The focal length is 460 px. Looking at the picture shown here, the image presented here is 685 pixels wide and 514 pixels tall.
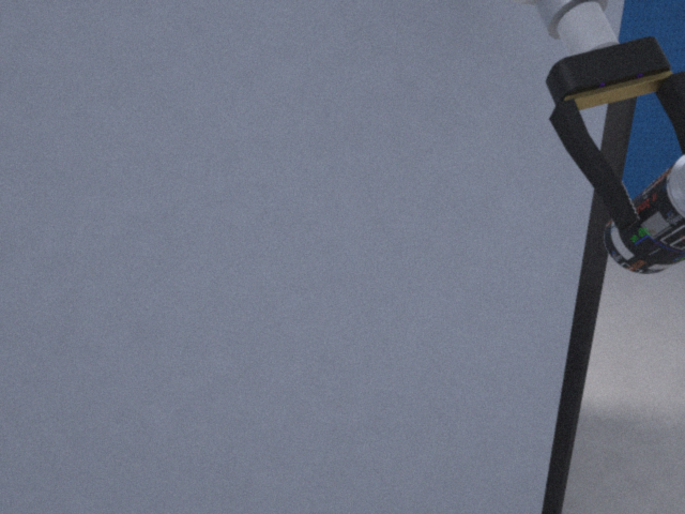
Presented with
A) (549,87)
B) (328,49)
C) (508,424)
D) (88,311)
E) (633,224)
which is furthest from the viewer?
(508,424)

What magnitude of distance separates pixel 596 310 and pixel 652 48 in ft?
2.378

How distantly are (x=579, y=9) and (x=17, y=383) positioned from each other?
693mm

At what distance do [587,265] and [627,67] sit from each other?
67.1 centimetres

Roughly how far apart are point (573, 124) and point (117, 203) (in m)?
0.460

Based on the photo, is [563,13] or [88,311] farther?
[88,311]

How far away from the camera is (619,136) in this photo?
0.879 m

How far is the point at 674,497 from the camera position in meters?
1.441

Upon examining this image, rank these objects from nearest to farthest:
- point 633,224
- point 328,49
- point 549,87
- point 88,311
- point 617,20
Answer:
point 633,224, point 549,87, point 88,311, point 328,49, point 617,20

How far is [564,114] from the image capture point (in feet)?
1.340

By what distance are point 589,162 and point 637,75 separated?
0.094 meters

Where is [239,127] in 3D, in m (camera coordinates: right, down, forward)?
(-0.120, -0.150, 0.530)

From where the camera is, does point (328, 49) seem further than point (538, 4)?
Yes

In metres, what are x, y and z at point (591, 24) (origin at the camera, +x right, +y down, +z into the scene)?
(0.232, -0.217, 0.426)

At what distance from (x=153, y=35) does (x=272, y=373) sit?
0.442m

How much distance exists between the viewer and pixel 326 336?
67.8cm

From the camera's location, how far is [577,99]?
41.4 centimetres

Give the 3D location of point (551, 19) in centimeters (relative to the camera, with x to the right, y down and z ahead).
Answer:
(20.6, -23.4, 45.0)

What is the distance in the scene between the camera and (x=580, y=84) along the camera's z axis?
408mm

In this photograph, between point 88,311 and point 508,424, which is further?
point 508,424

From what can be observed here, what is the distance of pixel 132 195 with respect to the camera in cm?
49.7

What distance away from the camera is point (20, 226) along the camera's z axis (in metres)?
0.457

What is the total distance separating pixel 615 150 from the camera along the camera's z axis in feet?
2.918
